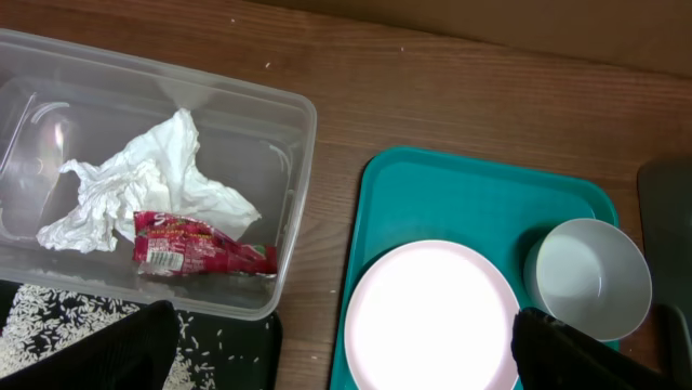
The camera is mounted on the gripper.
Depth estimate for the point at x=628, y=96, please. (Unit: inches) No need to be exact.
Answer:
Approx. 18 inches.
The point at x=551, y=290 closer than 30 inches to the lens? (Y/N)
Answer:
Y.
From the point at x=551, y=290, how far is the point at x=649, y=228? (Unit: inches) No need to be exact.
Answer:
Approx. 6 inches.
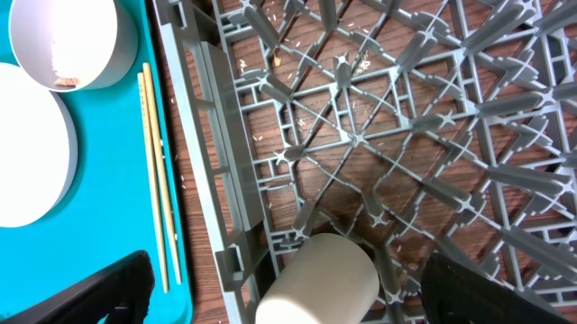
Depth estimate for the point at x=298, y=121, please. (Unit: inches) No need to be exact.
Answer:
Approx. 11 inches.
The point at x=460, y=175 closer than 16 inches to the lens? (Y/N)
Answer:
Y.
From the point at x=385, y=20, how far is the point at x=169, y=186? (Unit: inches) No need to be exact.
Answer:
Approx. 10 inches.
